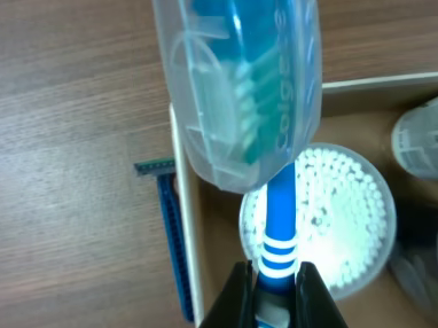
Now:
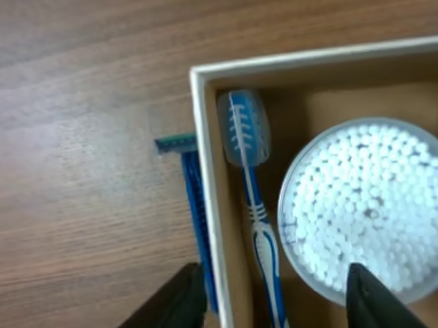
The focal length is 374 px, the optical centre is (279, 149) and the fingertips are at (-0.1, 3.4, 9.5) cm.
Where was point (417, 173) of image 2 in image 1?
[354, 188]
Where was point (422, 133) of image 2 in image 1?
[356, 155]
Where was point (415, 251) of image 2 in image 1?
[353, 252]
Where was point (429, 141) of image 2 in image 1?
[362, 162]
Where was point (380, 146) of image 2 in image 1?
[323, 166]
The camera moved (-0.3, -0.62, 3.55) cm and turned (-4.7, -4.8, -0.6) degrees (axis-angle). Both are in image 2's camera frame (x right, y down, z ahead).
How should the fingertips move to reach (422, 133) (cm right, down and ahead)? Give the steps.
In image 1: (356, 155)
Lens distortion: small
With the camera's turn undone = (356, 155) rotated by (4.7, 4.8, 0.6) degrees = (390, 125)
Disparity in x = 390 - 422 = -32 px
Pixels from centre = 390 - 279 = 111 px
Depth = (focal length * move right - pixels from centre * move ahead) / disparity = (374 * (-0.3) - 111 * 3.55) / (-32) = (-112.2 - 394.05) / (-32) = -506.25 / (-32) = 15.8 cm
Right of the camera = (x - centre x) * depth / focal length = (422 - 279) * 15.8 / 374 = 6.0 cm
Down from the camera = (y - centre y) * depth / focal length = (133 - 149) * 15.8 / 374 = -0.7 cm
From the fingertips = (right, down, depth) - fingertips = (6.0, -0.7, 15.8) - (-0.1, 3.4, 9.5) = (6.1, -4.1, 6.3) cm
Between the fingers? no
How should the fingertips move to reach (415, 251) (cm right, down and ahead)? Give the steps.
In image 1: (353, 252)
Lens distortion: small
With the camera's turn undone = (353, 252) rotated by (4.7, 4.8, 0.6) degrees = (384, 222)
Disparity in x = 384 - 415 = -31 px
Pixels from centre = 384 - 279 = 105 px
Depth = (focal length * move right - pixels from centre * move ahead) / disparity = (374 * (-0.3) - 105 * 3.55) / (-31) = (-112.2 - 372.75) / (-31) = -484.95 / (-31) = 15.6 cm
Right of the camera = (x - centre x) * depth / focal length = (415 - 279) * 15.6 / 374 = 5.7 cm
Down from the camera = (y - centre y) * depth / focal length = (251 - 149) * 15.6 / 374 = 4.3 cm
From the fingertips = (right, down, depth) - fingertips = (5.7, 4.3, 15.6) - (-0.1, 3.4, 9.5) = (5.8, 0.9, 6.1) cm
Between the fingers? no
